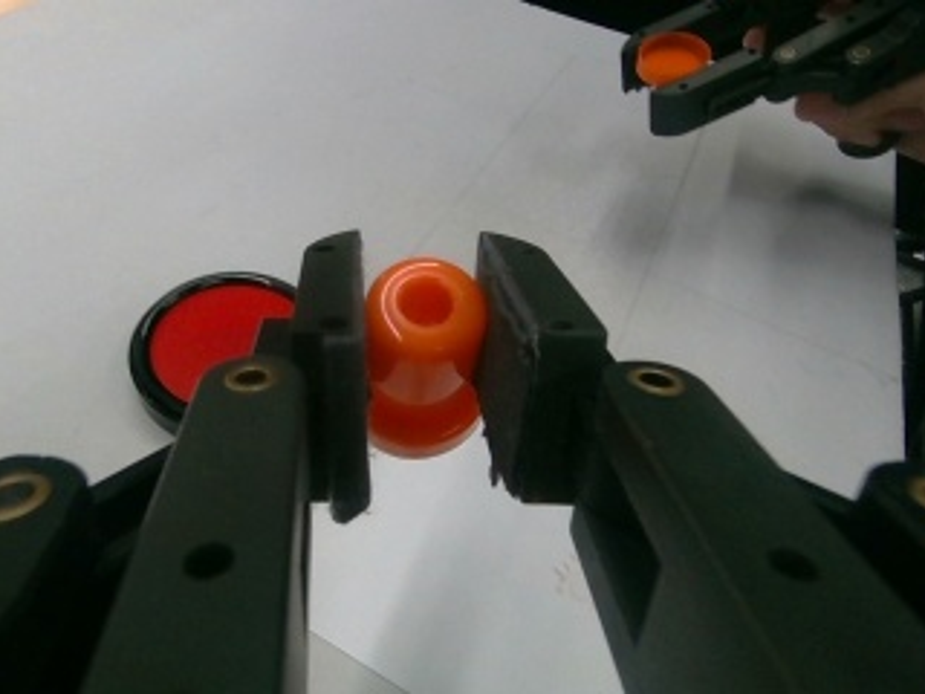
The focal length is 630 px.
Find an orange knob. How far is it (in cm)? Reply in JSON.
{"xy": [423, 296], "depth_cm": 10.0}
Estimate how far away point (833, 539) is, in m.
0.051
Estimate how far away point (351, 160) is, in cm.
30.9
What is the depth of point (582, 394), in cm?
8.0
